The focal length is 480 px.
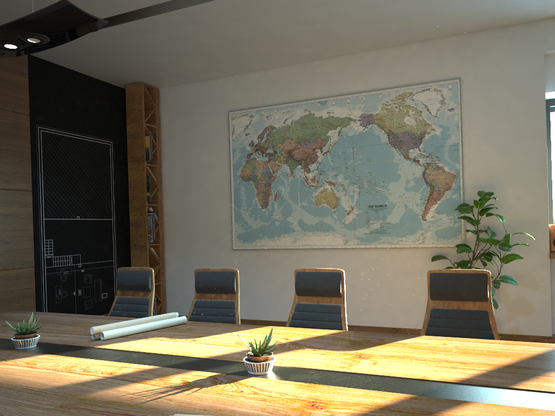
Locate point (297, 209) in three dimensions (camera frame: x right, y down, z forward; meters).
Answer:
(0.28, -0.29, 6.71)

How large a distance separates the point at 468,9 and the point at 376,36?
1.07 meters

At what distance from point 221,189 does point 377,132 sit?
244cm

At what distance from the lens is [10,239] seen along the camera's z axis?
5.63m

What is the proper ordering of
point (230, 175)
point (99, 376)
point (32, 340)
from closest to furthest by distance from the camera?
1. point (99, 376)
2. point (32, 340)
3. point (230, 175)

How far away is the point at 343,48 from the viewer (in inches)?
243

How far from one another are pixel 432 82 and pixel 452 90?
0.26 metres

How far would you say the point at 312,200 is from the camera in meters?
6.63

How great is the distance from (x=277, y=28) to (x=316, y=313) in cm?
354

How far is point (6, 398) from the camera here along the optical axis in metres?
1.87

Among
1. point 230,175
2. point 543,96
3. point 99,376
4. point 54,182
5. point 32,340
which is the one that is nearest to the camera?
point 99,376

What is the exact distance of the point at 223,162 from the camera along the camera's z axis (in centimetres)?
721

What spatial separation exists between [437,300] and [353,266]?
319cm

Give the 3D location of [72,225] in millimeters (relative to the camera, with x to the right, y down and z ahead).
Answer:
(-2813, -63, 6601)

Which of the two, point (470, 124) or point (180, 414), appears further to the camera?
point (470, 124)

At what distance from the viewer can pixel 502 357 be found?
223 cm

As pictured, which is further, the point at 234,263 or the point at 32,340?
the point at 234,263

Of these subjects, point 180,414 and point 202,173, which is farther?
point 202,173

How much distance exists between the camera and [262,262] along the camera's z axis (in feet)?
22.9

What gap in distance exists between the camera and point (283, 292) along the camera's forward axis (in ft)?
22.4

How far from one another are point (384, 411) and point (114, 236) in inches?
251

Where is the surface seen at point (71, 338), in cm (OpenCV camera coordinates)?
(-126, 66, 293)

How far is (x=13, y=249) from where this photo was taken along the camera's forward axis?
18.6 feet
